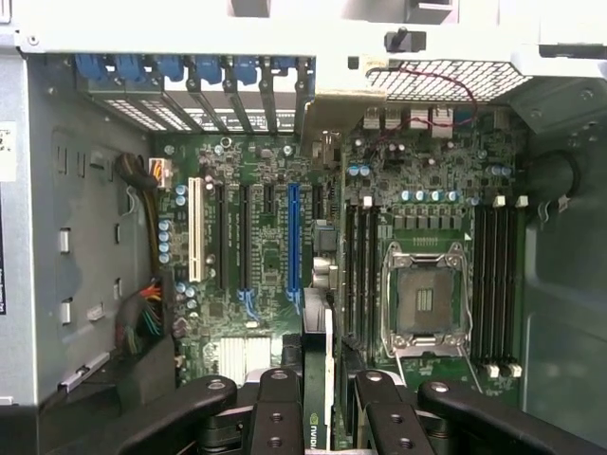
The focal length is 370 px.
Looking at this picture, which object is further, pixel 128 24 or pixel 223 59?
pixel 223 59

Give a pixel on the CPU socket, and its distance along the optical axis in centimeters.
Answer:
(424, 299), 32.8 centimeters

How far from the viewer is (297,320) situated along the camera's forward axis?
324 millimetres

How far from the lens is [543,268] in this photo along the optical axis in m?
0.313

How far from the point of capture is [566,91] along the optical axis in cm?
22.2

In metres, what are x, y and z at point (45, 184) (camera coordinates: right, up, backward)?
(-0.126, 0.023, -0.182)

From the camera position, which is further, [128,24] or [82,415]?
[82,415]

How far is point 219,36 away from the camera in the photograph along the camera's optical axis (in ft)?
0.546

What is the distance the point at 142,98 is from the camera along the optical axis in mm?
217

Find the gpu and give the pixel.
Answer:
(318, 427)

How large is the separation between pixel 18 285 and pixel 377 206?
0.246 m

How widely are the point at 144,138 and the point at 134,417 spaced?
0.870ft

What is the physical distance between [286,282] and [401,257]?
0.102 metres

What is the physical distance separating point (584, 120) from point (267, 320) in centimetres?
27.3

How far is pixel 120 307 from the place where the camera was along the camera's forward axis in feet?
0.855

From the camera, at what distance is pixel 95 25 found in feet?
0.537

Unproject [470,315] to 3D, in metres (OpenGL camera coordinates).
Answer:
(0.150, -0.074, -0.331)

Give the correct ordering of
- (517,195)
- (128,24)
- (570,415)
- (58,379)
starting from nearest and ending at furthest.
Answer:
1. (128,24)
2. (58,379)
3. (570,415)
4. (517,195)

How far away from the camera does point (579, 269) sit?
27.0 centimetres
